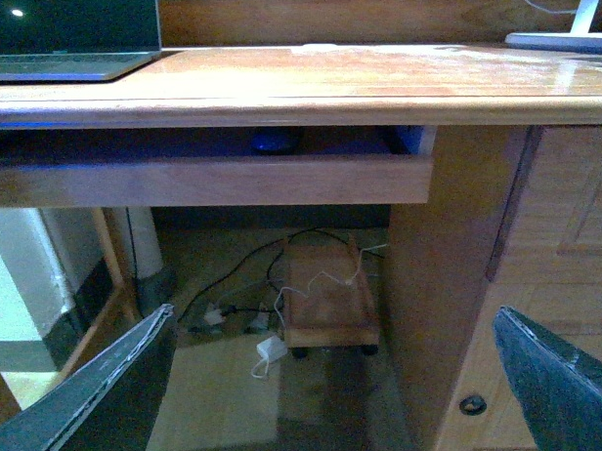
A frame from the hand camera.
camera-nearest of pixel (x=13, y=263) and the low wood stand at pixel (x=329, y=298) = pixel (x=13, y=263)
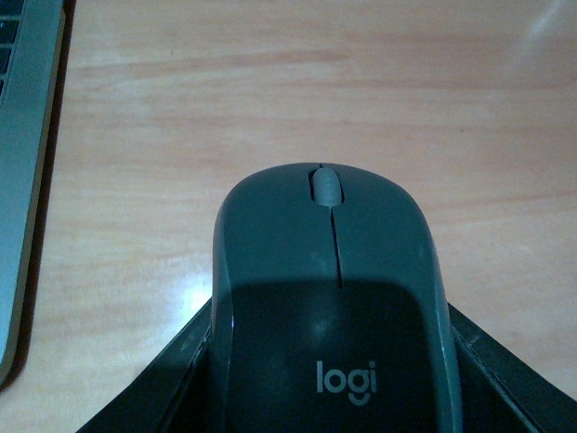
camera-nearest of pixel (x=505, y=377) and pixel (x=60, y=17) = pixel (x=505, y=377)
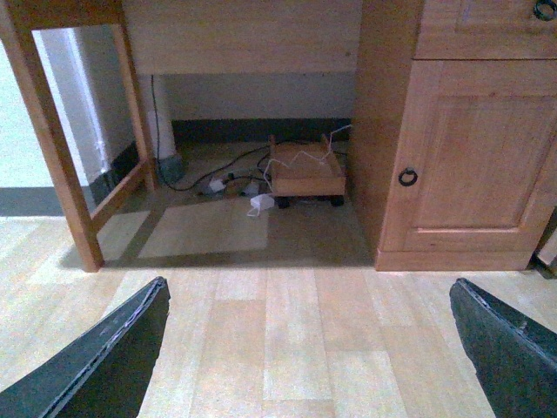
camera-nearest of pixel (x=86, y=143) and pixel (x=438, y=372) = pixel (x=438, y=372)
